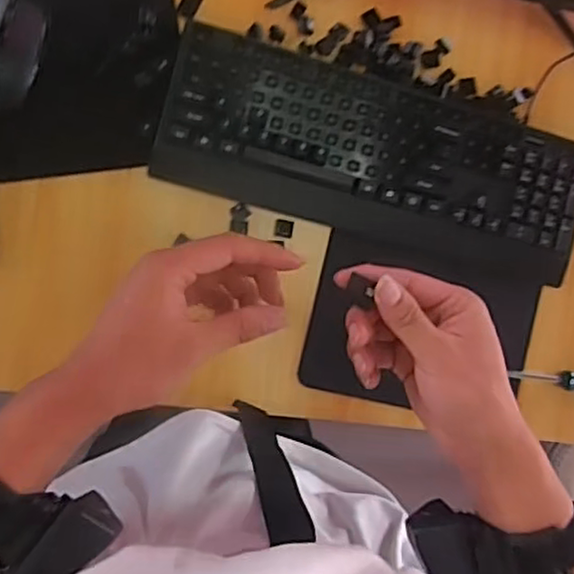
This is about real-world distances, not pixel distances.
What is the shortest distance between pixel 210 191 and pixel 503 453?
383 millimetres

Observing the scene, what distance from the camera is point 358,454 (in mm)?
934

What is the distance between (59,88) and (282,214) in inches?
9.37

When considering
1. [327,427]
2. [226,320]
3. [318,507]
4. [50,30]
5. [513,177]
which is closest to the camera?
[226,320]

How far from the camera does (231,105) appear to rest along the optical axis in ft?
2.10

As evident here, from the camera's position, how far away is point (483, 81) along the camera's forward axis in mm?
699

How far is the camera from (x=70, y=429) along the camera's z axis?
346 mm

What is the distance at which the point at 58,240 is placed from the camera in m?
0.65

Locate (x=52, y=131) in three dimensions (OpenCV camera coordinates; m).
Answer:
(-0.218, -0.145, 0.634)

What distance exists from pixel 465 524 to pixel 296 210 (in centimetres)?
36.1

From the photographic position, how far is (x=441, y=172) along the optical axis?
26.51 inches

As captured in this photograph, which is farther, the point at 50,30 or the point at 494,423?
the point at 50,30

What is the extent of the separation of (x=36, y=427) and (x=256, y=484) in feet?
0.60

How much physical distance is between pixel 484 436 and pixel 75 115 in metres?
0.47

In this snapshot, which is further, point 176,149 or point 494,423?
point 176,149

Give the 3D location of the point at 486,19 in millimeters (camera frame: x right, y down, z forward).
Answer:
(210, -281, 705)

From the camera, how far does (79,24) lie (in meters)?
0.63

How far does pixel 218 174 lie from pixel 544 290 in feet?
1.18

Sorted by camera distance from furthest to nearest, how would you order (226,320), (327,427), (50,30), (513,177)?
(327,427), (513,177), (50,30), (226,320)

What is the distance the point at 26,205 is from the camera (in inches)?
24.98

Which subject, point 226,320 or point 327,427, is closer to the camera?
point 226,320

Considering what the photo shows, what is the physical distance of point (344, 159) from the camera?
0.67 meters

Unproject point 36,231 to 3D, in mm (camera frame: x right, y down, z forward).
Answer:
(-235, -52, 641)
